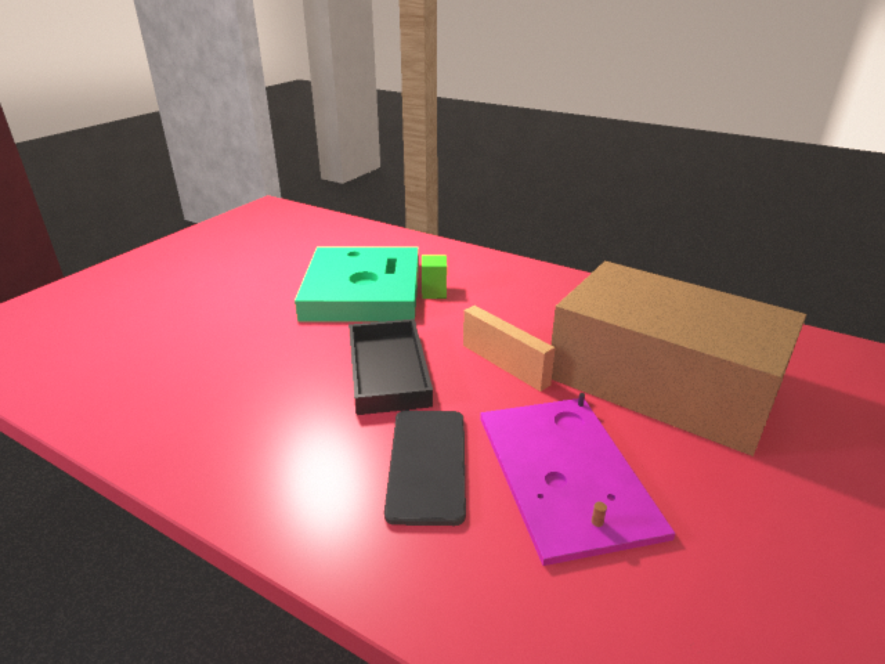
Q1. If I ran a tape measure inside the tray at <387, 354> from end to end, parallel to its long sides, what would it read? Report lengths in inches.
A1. About 5 inches

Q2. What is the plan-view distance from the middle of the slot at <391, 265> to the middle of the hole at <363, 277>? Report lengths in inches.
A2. About 2 inches

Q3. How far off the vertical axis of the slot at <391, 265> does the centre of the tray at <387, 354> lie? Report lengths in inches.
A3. About 8 inches

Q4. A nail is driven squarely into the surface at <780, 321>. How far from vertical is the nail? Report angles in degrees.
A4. About 0°

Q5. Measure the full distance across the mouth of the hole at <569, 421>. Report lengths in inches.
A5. About 1 inch

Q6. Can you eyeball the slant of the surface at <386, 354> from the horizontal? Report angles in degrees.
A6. About 0°

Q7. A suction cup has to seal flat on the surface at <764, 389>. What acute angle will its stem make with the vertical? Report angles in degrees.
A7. About 90°

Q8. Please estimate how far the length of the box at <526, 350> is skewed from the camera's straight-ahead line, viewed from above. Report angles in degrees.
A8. About 42°

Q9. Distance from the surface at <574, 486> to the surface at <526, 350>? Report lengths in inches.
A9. About 7 inches

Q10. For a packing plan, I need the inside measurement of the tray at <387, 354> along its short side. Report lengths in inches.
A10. About 3 inches

